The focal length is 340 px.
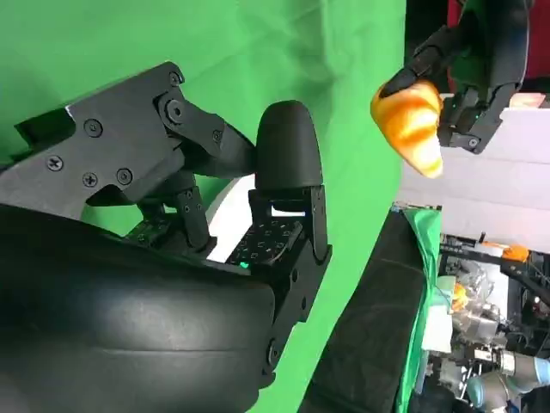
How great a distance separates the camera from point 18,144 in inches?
5.27

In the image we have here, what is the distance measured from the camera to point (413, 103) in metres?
0.276

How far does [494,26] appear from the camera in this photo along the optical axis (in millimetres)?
245

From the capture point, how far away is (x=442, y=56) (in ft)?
0.926

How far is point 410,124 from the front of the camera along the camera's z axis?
0.913ft

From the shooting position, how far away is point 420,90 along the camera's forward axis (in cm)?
27.9

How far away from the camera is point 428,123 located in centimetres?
27.7

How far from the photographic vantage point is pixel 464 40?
278mm
